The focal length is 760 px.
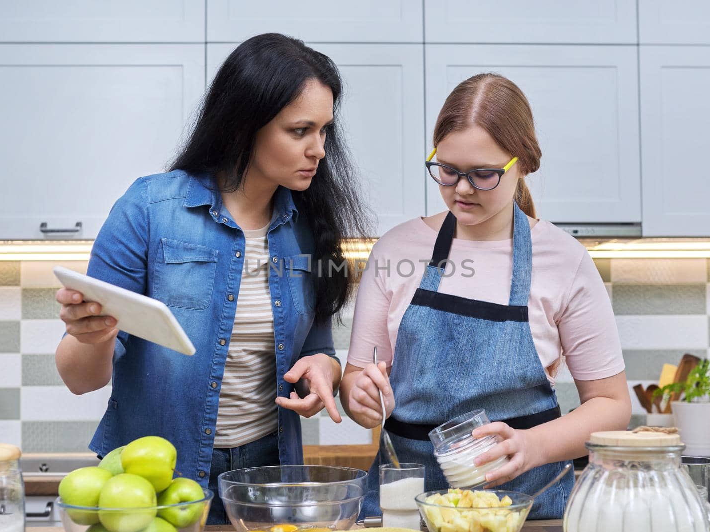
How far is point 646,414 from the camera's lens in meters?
2.67

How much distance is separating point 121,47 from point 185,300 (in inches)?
50.8

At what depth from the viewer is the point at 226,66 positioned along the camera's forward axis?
136cm

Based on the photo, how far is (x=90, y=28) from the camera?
2.33m

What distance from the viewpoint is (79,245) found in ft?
7.89

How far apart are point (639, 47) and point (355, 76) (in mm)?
914

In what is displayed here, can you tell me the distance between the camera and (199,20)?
2.34 meters

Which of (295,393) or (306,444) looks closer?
(295,393)

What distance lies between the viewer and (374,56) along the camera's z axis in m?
2.38

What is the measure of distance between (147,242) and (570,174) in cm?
151

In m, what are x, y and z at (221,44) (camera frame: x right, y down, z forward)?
(-0.41, -0.69, 2.34)

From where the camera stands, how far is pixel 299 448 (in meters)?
1.48

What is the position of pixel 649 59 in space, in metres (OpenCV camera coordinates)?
(0.94, -0.66, 2.40)

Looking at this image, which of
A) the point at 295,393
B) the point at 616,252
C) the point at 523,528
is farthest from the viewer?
the point at 616,252

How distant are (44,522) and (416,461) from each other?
4.43 feet

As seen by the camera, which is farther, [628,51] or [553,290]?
[628,51]

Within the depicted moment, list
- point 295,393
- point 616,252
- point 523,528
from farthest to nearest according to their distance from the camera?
point 616,252, point 295,393, point 523,528

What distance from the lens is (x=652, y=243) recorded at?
2.61 meters

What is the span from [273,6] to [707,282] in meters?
1.81

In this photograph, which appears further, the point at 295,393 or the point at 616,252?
the point at 616,252

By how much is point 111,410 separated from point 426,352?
0.59m

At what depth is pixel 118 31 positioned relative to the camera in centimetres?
233

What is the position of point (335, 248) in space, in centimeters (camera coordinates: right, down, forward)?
(-4, -4, 151)
